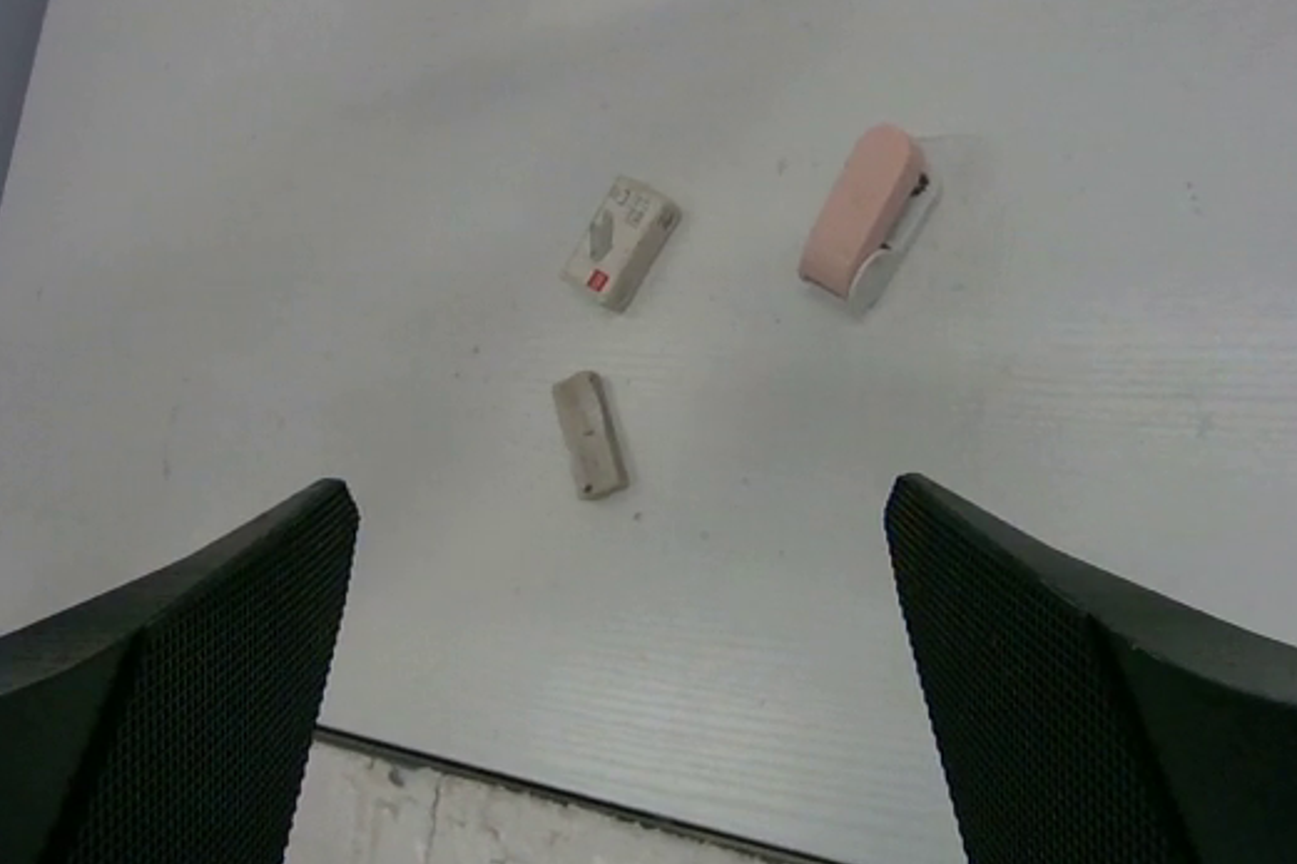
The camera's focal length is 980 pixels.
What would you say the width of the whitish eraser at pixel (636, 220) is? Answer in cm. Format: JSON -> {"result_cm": 3.2}
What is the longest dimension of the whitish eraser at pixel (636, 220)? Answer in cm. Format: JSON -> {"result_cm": 5.3}
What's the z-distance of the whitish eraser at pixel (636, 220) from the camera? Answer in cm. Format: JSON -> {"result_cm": 42.8}
